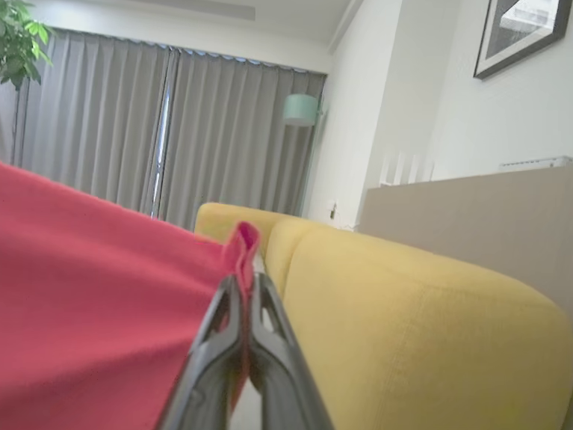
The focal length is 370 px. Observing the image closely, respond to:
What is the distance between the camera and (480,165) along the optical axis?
4.733 ft

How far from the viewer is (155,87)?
3.591 meters

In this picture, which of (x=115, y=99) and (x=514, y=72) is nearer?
(x=514, y=72)

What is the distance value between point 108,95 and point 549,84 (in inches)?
139.04

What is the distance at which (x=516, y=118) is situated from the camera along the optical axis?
1.307m

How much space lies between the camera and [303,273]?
1.250 m

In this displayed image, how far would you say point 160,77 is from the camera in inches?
141.60

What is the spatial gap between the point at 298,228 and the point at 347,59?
5.564 feet

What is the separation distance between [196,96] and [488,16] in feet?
8.796

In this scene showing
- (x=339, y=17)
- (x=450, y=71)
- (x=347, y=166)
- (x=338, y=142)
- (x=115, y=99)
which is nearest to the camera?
(x=450, y=71)

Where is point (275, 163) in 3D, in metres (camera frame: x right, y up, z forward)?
(-0.119, 0.503, 3.719)

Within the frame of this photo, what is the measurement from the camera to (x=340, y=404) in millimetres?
621

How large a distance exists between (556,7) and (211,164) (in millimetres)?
2905

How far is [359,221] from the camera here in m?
1.845

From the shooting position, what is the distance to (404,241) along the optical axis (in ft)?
4.335

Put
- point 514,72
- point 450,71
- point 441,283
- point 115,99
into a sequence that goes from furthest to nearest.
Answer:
point 115,99 → point 450,71 → point 514,72 → point 441,283

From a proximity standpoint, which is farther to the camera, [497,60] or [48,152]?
[48,152]

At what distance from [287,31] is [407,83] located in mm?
2101

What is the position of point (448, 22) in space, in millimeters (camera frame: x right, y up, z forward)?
(738, 881, 1869)

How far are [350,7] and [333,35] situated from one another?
65.0 centimetres

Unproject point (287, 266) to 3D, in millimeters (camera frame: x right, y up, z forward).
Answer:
(2, -236, 1674)

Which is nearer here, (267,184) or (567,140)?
(567,140)

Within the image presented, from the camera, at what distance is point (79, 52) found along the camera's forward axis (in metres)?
3.515
